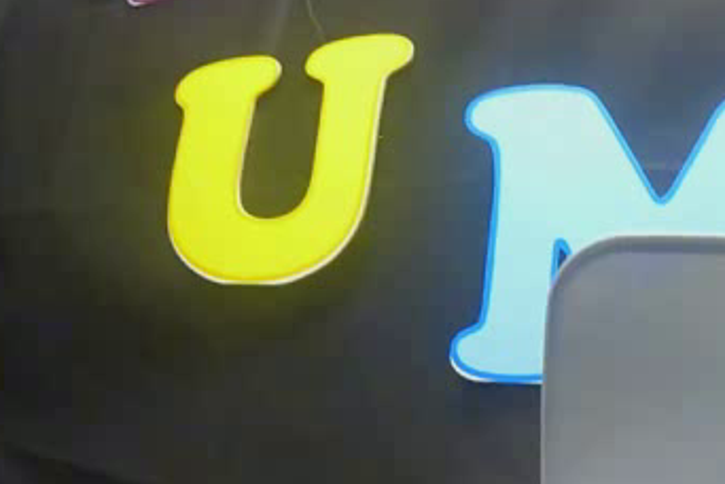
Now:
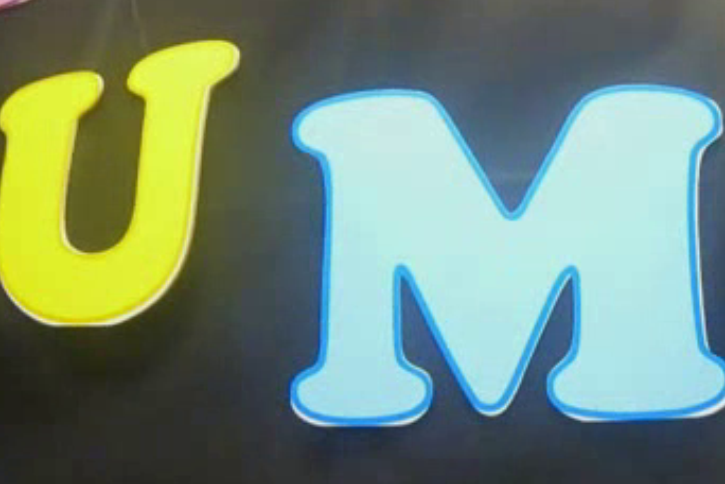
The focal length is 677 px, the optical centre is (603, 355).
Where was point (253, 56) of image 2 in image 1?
[425, 50]
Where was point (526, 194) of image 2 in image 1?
[674, 183]
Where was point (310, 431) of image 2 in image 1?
[464, 388]
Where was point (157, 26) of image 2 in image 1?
[331, 19]
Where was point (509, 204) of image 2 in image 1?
[659, 191]
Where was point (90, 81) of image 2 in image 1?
[267, 65]
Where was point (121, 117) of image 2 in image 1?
[299, 99]
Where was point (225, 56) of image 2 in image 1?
[400, 49]
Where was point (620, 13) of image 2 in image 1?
out of view
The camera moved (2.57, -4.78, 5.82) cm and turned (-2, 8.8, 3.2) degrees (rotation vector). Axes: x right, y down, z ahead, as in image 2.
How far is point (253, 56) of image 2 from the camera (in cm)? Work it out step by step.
Same point in image 1: (425, 50)
Lens distortion: too large to triangulate
Depth ≈ 50.0 cm
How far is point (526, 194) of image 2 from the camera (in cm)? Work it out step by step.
Same point in image 1: (674, 183)
Lens distortion: too large to triangulate
Depth ≈ 51.7 cm
